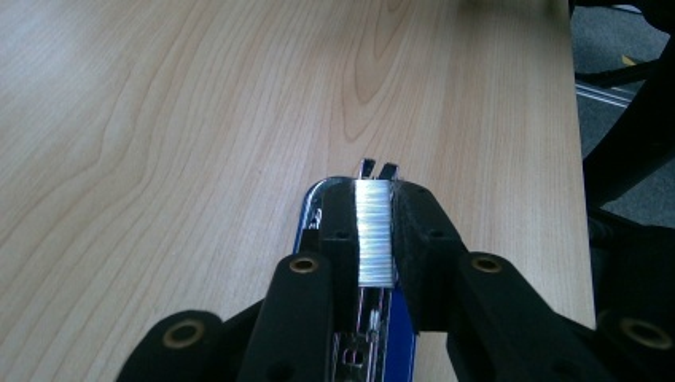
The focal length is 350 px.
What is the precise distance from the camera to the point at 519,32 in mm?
247

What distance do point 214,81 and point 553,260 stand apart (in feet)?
0.671

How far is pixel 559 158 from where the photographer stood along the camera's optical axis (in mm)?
200

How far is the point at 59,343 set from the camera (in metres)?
0.132

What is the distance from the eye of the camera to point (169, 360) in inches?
2.09

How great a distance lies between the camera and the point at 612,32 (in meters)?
1.266

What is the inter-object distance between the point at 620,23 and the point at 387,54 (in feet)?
5.211

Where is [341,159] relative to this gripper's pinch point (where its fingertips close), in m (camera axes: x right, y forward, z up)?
(-0.008, 0.069, 0.024)

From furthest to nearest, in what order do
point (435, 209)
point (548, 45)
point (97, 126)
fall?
1. point (548, 45)
2. point (97, 126)
3. point (435, 209)

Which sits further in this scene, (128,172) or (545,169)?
(545,169)

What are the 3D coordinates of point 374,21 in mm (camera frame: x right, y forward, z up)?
(25, 235, 116)

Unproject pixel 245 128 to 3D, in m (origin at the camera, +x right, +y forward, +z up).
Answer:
(-0.049, 0.186, 0.034)

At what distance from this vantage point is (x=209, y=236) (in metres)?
0.157

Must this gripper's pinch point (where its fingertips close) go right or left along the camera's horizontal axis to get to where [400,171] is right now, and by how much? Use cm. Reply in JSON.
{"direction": "right", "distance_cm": 2.4}

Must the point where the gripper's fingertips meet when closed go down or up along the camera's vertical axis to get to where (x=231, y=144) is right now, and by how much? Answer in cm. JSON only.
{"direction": "up", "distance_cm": 3.2}

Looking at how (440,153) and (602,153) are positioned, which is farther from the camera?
(602,153)

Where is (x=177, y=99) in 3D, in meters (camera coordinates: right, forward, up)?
(-0.088, 0.189, 0.051)

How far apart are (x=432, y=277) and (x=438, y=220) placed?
1.4cm

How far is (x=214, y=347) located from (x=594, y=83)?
1355mm

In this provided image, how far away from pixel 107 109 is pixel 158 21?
71mm

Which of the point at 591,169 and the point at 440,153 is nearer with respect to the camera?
the point at 440,153

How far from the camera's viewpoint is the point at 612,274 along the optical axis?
0.817 ft

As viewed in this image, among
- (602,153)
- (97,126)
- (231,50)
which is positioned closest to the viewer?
(97,126)

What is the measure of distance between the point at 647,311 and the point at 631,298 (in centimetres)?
1.4

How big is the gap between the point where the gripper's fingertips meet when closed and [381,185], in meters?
0.011

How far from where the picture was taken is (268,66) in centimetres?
20.7

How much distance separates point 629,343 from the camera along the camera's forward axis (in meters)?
0.056
